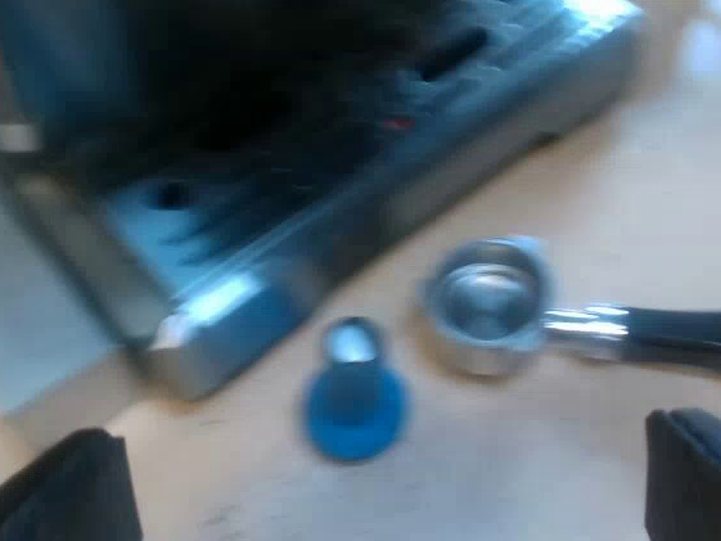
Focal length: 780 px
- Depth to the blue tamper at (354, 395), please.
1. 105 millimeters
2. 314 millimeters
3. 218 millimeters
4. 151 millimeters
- 2
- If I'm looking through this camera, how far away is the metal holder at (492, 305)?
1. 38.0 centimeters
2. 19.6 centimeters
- 1
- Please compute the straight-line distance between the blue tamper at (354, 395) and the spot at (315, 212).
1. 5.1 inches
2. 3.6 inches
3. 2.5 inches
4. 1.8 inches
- 2
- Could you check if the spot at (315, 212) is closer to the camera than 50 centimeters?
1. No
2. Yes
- 2
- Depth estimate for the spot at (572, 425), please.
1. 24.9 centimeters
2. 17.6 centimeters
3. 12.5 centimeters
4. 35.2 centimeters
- 4
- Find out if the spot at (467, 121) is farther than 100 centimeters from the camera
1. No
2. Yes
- 1
